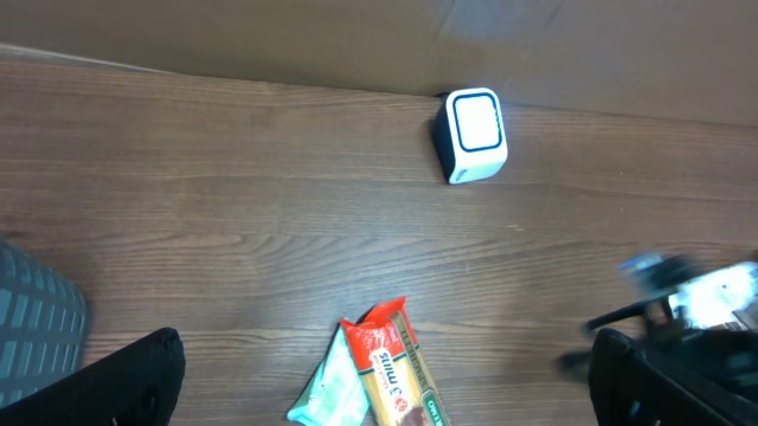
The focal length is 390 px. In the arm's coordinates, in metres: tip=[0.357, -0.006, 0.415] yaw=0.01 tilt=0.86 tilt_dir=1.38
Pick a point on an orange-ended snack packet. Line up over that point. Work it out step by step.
Orange-ended snack packet: at (393, 370)
Going straight down, the gripper lands at: (304, 362)
Gap right in the picture: about 0.108 m
Gap up in the picture: about -0.009 m
Picture right, in the arm's axes = (cos(yaw), sin(yaw)) = (cos(0.01), sin(0.01)) = (1.000, 0.010)
Picture up, in the arm's axes = (-sin(yaw), cos(yaw)) = (-0.010, 1.000)
Move = gap right * picture right + gap up * picture up = 0.108 * (1.000, 0.010) + (-0.009) * (-0.010, 1.000) = (0.108, -0.008) m
New position = tip + move = (0.357, -0.006) + (0.108, -0.008) = (0.465, -0.014) m
Distance to move = sqrt(0.108^2 + (-0.008)^2) = 0.108 m
Lined up before the move (within 0.02 m)? 0.108 >= 0.02, so no
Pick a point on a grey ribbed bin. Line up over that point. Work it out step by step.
Grey ribbed bin: at (43, 305)
Going straight down, the gripper lands at: (304, 362)
Gap right in the picture: about -0.241 m
Gap up in the picture: about 0.044 m
Picture right, in the arm's axes = (cos(yaw), sin(yaw)) = (cos(0.01), sin(0.01)) = (1.000, 0.010)
Picture up, in the arm's axes = (-sin(yaw), cos(yaw)) = (-0.010, 1.000)
Move = gap right * picture right + gap up * picture up = -0.241 * (1.000, 0.010) + 0.044 * (-0.010, 1.000) = (-0.241, 0.042) m
New position = tip + move = (0.357, -0.006) + (-0.241, 0.042) = (0.116, 0.036) m
Distance to move = sqrt((-0.241)^2 + 0.042^2) = 0.245 m
Lined up before the move (within 0.02 m)? 0.245 >= 0.02, so no
